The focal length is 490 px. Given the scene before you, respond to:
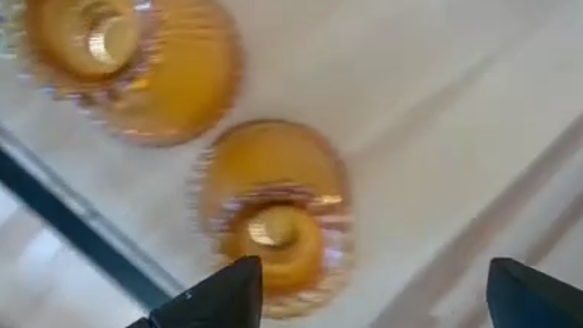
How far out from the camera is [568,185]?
38.1 centimetres

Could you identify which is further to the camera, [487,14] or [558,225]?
[558,225]

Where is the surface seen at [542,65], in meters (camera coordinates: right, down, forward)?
(0.117, -0.046, 0.221)

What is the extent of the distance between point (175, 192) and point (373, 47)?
10.7cm

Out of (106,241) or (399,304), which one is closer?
(106,241)

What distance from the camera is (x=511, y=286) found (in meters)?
0.09

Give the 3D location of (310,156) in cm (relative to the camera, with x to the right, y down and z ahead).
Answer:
(0.9, -0.3, 21.4)

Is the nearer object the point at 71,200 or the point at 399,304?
the point at 71,200

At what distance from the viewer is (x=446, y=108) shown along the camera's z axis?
0.22 meters

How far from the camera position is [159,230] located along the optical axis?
0.22 m

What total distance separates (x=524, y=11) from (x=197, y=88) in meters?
0.15

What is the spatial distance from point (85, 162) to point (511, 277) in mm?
179

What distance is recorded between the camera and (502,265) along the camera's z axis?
0.322 feet

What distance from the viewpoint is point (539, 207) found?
1.249 ft

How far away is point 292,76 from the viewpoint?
0.21 m

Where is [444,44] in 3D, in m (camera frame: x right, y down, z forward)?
(0.069, -0.053, 0.218)

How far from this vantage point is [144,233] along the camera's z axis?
8.56 inches

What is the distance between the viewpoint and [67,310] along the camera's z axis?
0.36 metres

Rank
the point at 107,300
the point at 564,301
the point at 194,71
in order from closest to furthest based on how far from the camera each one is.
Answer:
1. the point at 564,301
2. the point at 194,71
3. the point at 107,300

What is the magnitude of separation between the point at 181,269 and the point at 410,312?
0.750 ft

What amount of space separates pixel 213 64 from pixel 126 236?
83mm

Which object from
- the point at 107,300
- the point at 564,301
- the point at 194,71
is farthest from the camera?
the point at 107,300

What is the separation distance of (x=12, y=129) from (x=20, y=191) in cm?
4.2
